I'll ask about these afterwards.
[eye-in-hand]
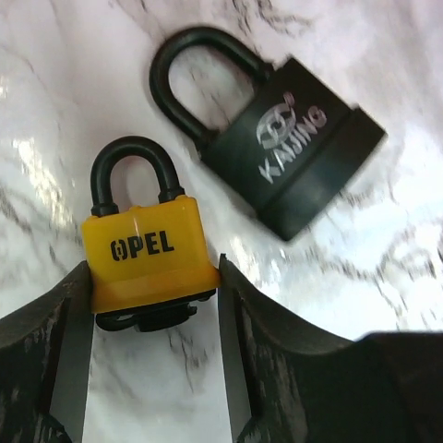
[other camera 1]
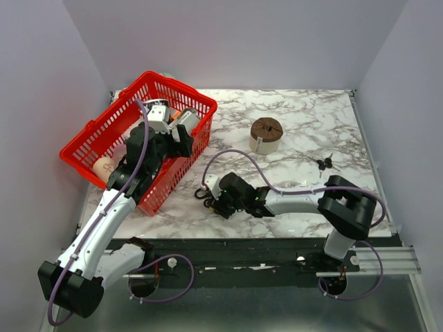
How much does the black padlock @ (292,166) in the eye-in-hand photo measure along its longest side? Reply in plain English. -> Tip to tip, the black padlock @ (292,166) in the eye-in-hand photo measures about 8.6 centimeters.
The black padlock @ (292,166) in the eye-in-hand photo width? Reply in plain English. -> Side to side, the width of the black padlock @ (292,166) in the eye-in-hand photo is about 5.1 centimeters.
